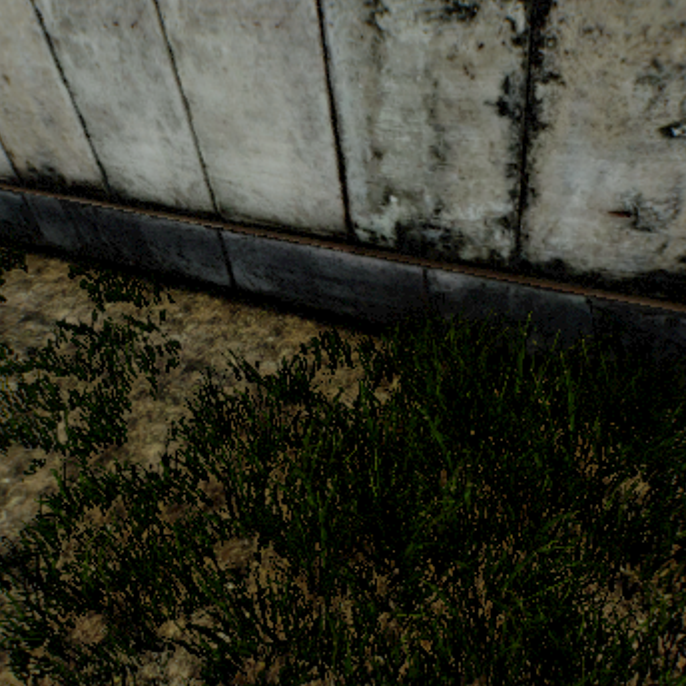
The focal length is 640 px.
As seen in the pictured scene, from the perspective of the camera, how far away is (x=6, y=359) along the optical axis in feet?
17.4

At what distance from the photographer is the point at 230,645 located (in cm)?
343

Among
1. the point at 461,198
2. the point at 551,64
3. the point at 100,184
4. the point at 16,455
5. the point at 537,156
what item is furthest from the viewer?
the point at 100,184

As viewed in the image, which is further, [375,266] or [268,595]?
[375,266]

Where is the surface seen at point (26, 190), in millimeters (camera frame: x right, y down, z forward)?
(-3090, -1480, 6306)

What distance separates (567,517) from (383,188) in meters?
2.38

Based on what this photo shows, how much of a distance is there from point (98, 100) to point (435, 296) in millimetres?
3048

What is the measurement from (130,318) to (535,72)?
3888 millimetres

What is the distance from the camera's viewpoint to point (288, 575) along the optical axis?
3.61 meters

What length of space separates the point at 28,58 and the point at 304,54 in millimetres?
2583

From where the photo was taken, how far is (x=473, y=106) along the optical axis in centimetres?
368

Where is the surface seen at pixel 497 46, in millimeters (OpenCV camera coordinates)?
(811, -1547, 3416)

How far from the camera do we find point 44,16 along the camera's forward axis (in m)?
4.80

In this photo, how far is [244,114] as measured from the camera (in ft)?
14.7

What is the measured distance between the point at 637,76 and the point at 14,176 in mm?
5586

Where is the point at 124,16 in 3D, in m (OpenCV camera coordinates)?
(-1.49, -2.21, 4.45)

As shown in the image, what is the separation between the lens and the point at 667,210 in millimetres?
3522

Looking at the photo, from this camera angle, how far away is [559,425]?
3841 millimetres

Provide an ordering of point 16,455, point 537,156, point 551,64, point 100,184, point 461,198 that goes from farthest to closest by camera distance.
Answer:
1. point 100,184
2. point 16,455
3. point 461,198
4. point 537,156
5. point 551,64

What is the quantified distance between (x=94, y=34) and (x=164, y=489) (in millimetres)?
3270

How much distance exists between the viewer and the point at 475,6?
3347 mm

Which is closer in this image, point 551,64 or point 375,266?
point 551,64

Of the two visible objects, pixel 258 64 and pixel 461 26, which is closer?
pixel 461 26
